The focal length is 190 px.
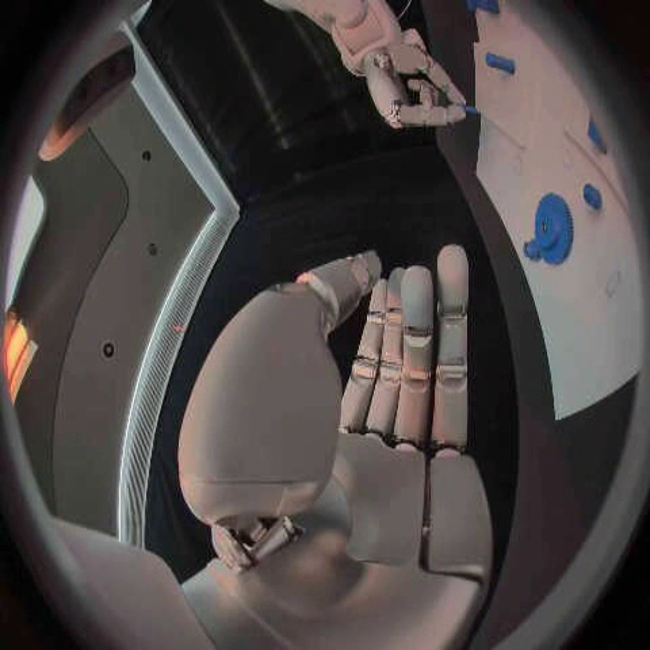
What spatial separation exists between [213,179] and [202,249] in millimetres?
538

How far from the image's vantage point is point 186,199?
1.115m

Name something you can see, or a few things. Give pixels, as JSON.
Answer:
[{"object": "gear", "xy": [547, 226]}]

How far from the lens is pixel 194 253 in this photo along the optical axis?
1.108 metres

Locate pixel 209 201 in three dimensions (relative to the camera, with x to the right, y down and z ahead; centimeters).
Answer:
(-103.6, -87.7, 128.5)

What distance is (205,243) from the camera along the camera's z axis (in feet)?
3.831

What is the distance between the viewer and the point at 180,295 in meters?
0.962

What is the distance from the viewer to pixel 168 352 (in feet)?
2.686

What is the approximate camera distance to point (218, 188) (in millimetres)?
1237

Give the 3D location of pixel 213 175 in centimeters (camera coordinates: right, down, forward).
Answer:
(-95.1, -100.6, 117.2)

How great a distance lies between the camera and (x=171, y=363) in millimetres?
806

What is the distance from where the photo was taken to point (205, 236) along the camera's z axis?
1.195 m

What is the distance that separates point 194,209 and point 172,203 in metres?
0.195

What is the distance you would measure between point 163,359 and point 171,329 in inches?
6.06
